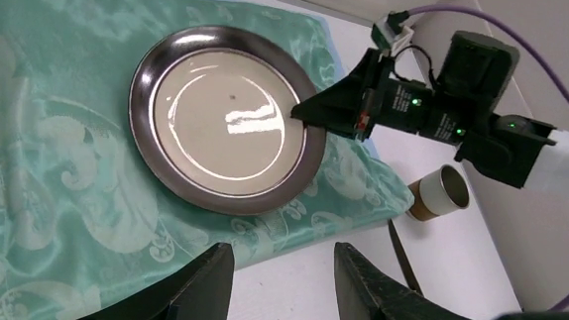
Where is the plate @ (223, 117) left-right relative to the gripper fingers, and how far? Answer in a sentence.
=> Measured left/right from the fingertips, the plate @ (223, 117) sits 0.077 m to the left.
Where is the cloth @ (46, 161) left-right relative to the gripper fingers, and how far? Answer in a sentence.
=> Measured left/right from the fingertips, the cloth @ (46, 161) sits 0.214 m to the left.
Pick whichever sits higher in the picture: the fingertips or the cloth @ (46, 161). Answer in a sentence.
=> The cloth @ (46, 161) is higher in the picture.
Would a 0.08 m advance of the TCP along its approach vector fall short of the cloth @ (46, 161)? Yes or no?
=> Yes.
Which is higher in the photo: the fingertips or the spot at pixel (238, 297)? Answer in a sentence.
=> In the photo, the fingertips appear higher than the spot at pixel (238, 297).
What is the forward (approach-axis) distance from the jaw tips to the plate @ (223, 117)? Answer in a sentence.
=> Along where the gripper points, the separation between its tips and the plate @ (223, 117) is 0.279 m.
